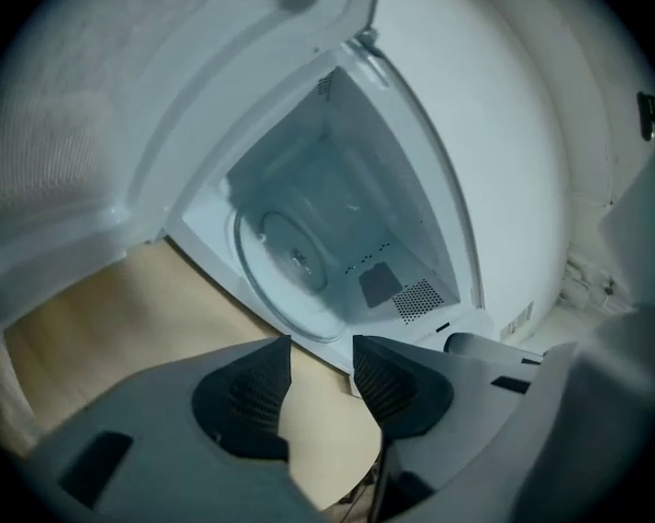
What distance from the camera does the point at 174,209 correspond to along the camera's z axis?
0.105 meters

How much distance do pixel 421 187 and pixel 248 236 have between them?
0.666 ft

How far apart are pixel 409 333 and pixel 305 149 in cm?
37.4

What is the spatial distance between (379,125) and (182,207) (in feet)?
0.570

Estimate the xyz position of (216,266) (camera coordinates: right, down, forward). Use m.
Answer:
(-0.109, 0.005, 0.143)

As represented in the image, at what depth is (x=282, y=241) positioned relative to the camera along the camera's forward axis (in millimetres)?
285

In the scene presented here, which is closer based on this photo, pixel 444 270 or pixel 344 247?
pixel 444 270

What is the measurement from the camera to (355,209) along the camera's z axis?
372mm

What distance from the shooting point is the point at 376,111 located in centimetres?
8.9

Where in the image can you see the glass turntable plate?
[292, 256]

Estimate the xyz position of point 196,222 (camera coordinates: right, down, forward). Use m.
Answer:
(-0.124, -0.036, 0.129)

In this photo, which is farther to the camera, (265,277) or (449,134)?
(265,277)

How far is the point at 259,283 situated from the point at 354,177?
0.293 metres

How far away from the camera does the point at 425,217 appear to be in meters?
0.146

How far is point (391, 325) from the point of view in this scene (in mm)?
236

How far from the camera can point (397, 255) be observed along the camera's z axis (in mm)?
337

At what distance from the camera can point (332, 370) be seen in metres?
0.262

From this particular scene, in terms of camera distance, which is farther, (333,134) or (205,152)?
(333,134)
